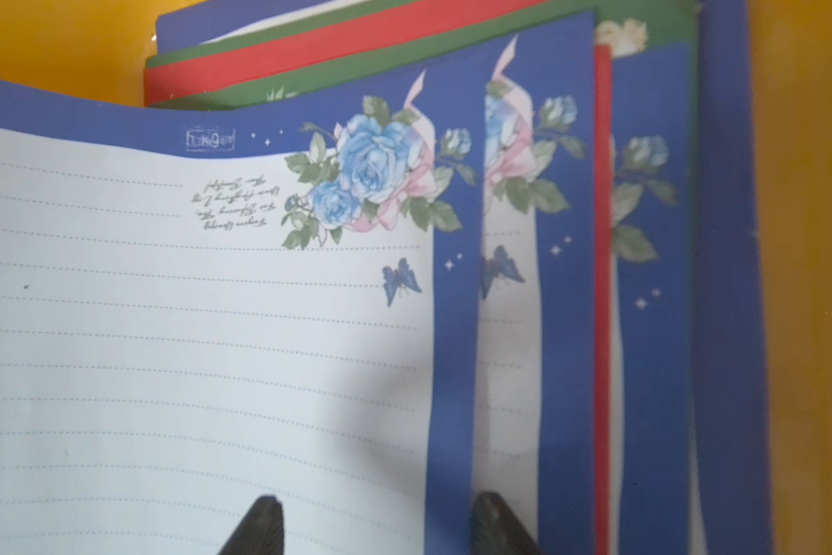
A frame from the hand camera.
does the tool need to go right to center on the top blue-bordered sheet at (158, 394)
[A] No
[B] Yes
[A] No
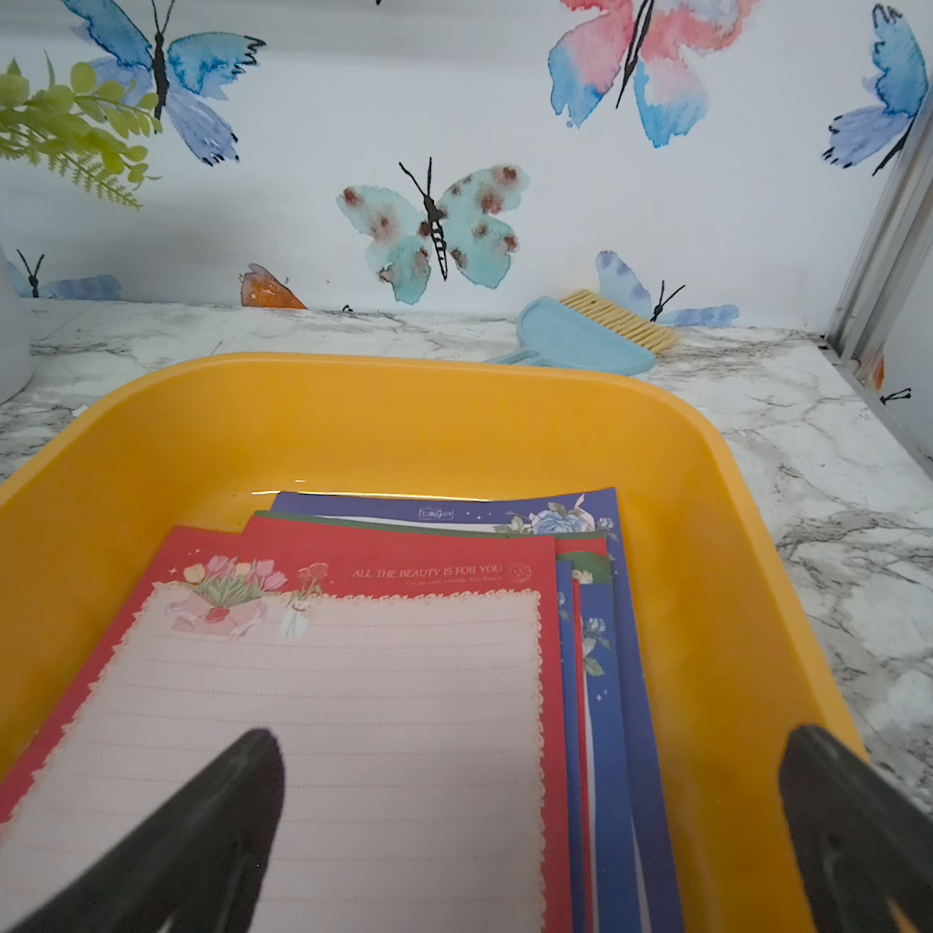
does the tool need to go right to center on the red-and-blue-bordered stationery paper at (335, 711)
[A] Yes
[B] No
[B] No
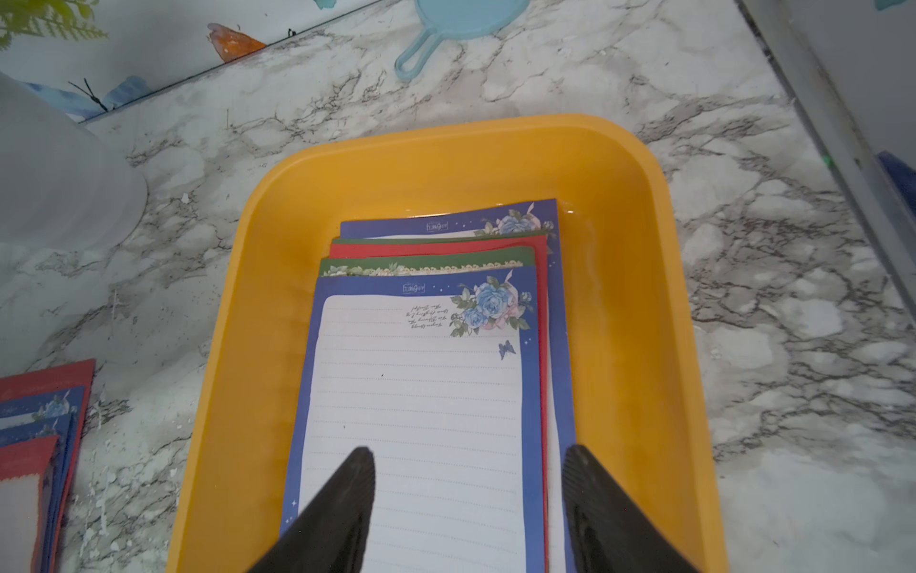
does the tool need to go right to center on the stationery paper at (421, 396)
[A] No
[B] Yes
[A] No
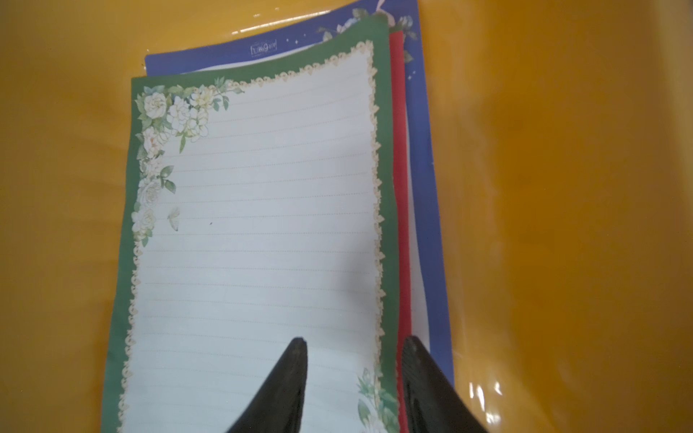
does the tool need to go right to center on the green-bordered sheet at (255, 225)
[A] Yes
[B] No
[B] No
